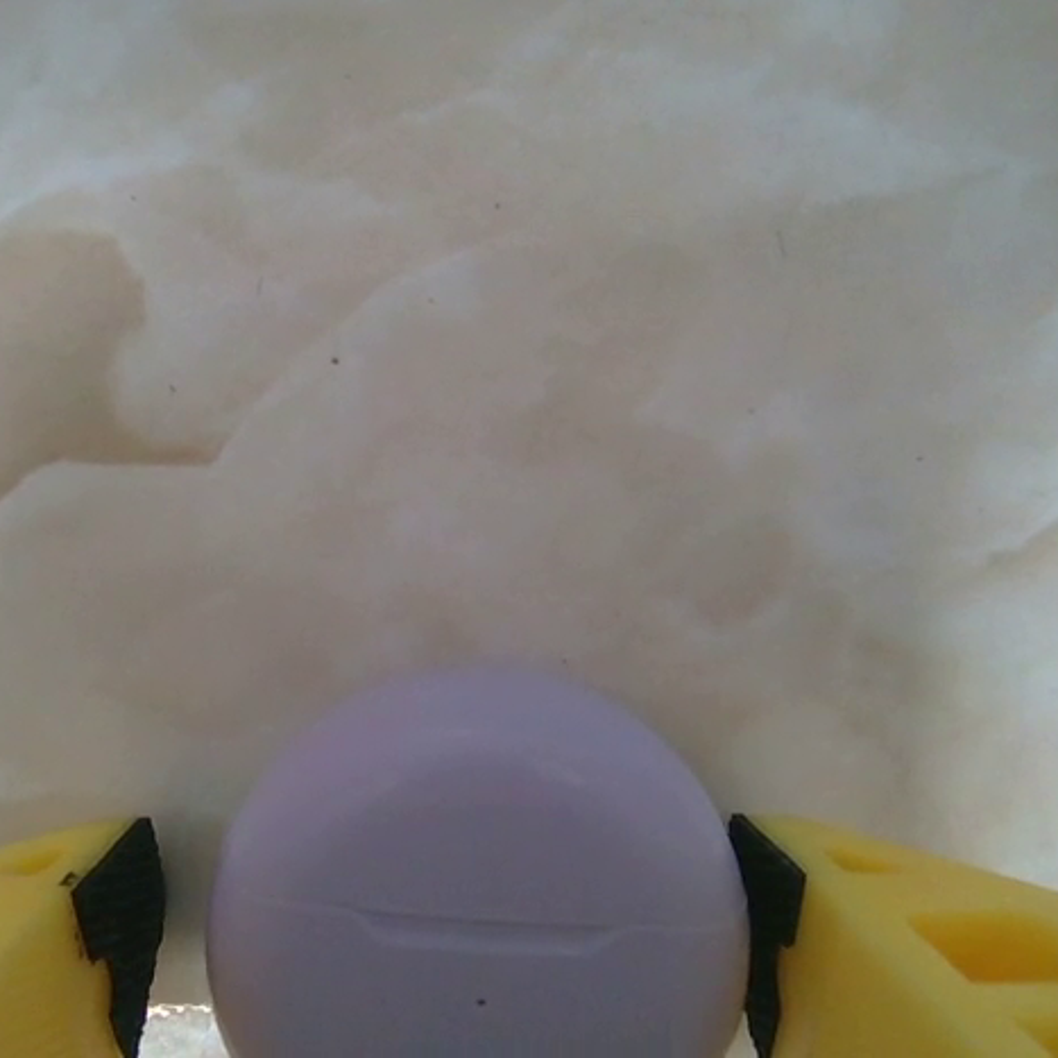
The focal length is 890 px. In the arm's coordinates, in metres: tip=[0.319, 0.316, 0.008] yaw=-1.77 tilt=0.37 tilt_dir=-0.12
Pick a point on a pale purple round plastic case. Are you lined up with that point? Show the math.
Pale purple round plastic case: at (476, 866)
Where the gripper would land: (446, 860)
Offset right in the picture ≈ 0.002 m
Offset up in the picture ≈ 0.009 m
Picture right, in the arm's axes = (cos(yaw), sin(yaw)) = (cos(-1.77), sin(-1.77)) = (-0.198, -0.980)
Picture up, in the arm's axes = (-sin(yaw), cos(yaw)) = (0.980, -0.198)
Move = offset right · picture right + offset up · picture up = 0.002 · (-0.198, -0.980) + 0.009 · (0.980, -0.198) = (0.008, -0.004) m
Goal = tip + move = (0.319, 0.316) + (0.008, -0.004) = (0.327, 0.312) m
Distance to move = √(0.008² + (-0.004)²) = 0.009 m
Lined up (within 0.02 m)? 0.009 < 0.02, so yes
